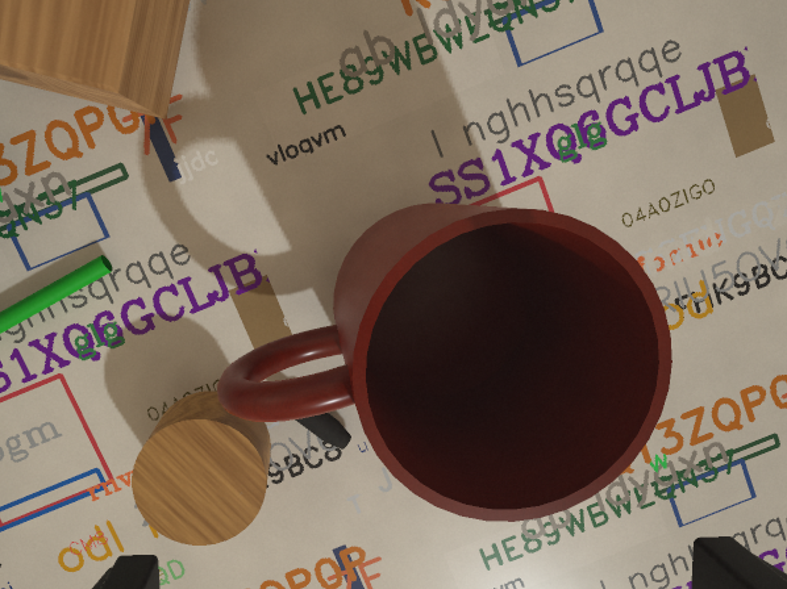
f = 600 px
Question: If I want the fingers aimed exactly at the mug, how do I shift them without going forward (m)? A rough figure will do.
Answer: 0.04 to the right, 0.01 up

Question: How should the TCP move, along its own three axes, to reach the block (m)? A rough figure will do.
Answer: 0.08 to the left, 0.11 up, 0.06 forward

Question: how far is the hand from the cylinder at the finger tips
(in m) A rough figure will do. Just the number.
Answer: 0.11

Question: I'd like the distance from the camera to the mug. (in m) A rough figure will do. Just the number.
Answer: 0.22

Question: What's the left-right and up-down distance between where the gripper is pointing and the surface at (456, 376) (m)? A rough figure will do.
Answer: 0.03 to the right, 0.00 up

